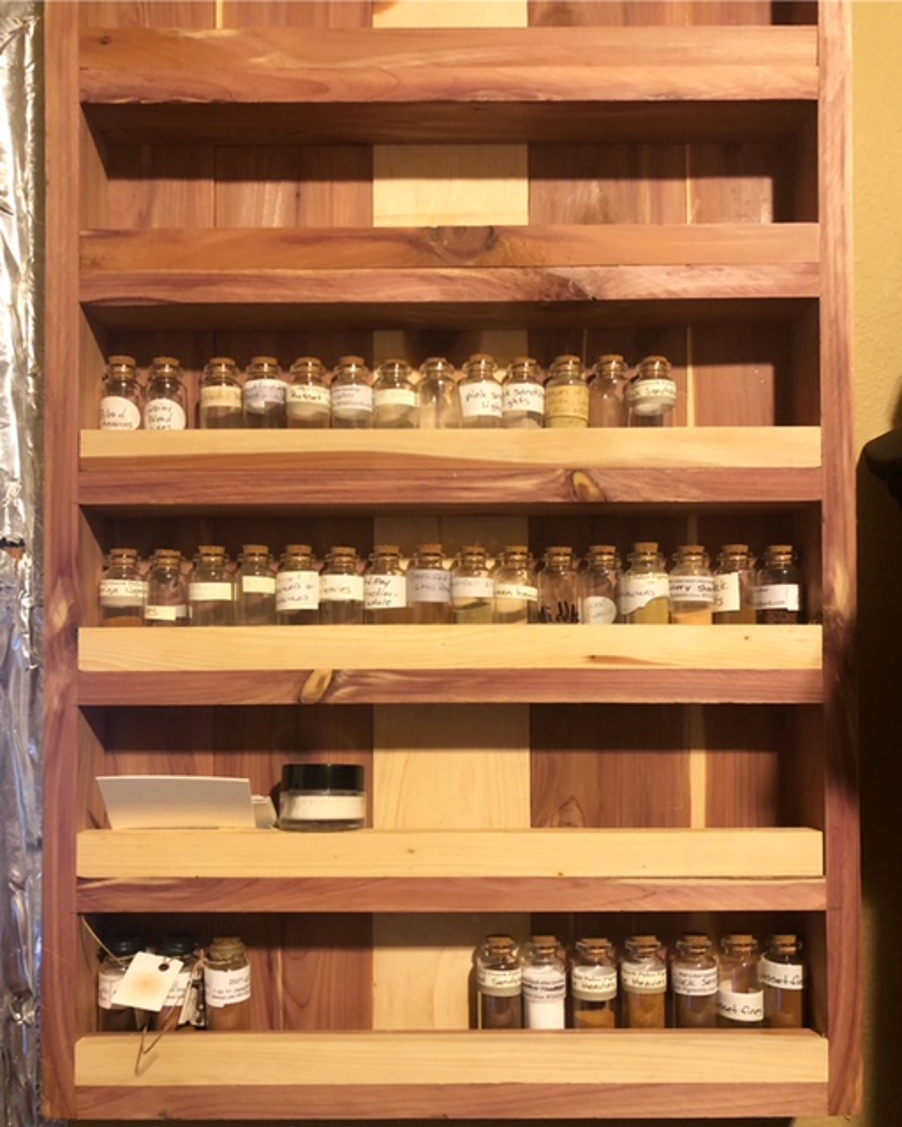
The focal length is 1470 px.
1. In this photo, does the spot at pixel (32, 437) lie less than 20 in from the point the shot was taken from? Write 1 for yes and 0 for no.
0
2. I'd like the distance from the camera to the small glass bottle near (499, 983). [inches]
29.2 in
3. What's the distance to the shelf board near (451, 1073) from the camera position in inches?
28.3 in
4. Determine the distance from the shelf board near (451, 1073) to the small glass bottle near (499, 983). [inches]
2.0 in
